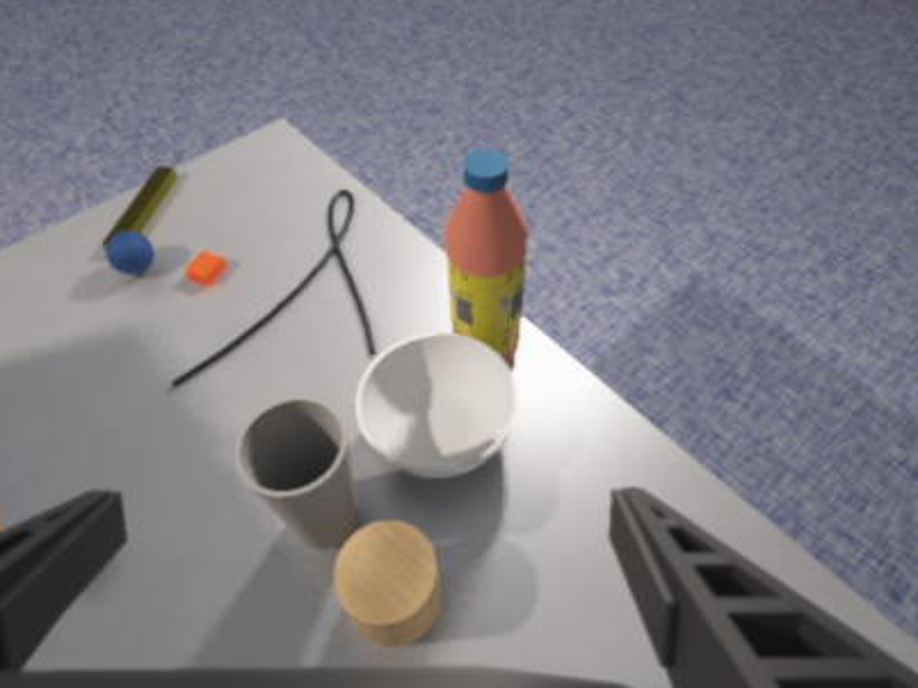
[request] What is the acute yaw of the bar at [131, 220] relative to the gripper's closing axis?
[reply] Around 80 deg.
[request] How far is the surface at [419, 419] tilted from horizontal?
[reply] Around 2 deg.
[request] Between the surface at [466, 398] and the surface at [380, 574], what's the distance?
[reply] Around 17.2 cm.
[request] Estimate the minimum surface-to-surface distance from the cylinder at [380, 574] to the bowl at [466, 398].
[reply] Around 4.0 cm.
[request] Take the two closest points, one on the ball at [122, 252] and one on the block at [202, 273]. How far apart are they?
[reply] Around 3.6 cm.
